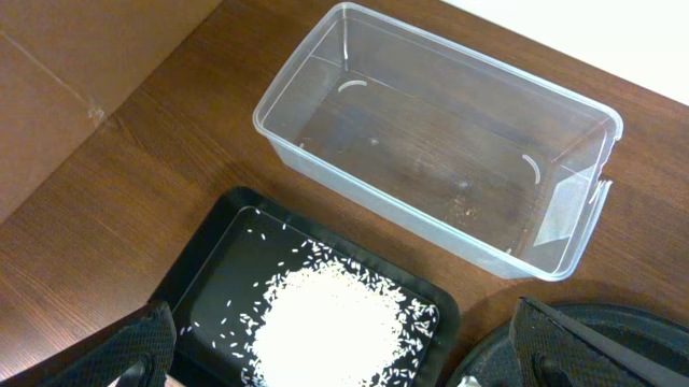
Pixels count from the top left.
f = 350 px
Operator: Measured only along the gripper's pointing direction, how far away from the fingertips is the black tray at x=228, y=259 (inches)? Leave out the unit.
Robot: 10
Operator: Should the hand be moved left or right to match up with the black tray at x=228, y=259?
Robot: left
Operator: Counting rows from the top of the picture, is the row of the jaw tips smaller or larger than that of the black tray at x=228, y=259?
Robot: larger
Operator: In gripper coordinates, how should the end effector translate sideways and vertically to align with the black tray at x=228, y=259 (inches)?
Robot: left by 5, then down by 6
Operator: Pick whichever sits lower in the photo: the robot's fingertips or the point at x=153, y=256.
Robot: the robot's fingertips
